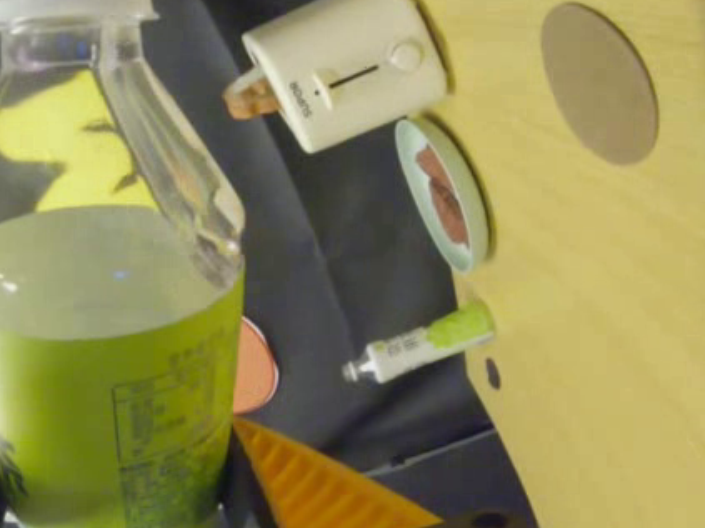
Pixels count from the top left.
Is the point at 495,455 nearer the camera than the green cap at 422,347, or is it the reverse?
the green cap at 422,347
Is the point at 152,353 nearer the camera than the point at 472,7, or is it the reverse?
the point at 152,353
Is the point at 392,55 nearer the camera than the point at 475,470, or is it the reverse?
the point at 392,55
